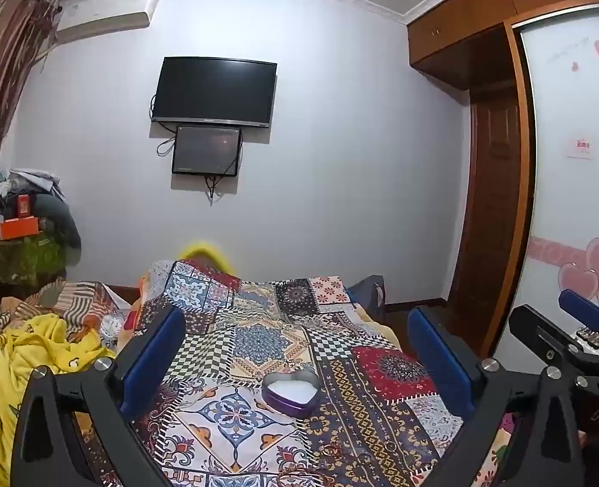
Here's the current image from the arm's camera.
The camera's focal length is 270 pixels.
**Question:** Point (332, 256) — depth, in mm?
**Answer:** Roughly 1806 mm.

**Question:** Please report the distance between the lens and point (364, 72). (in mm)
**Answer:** Roughly 1555 mm.

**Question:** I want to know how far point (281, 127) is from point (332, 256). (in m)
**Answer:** Roughly 0.916 m.

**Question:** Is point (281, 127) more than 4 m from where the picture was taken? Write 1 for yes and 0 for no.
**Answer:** 0

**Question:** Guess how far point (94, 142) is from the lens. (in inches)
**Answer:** Roughly 47.8 in.

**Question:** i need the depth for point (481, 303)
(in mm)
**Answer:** Roughly 1688 mm.

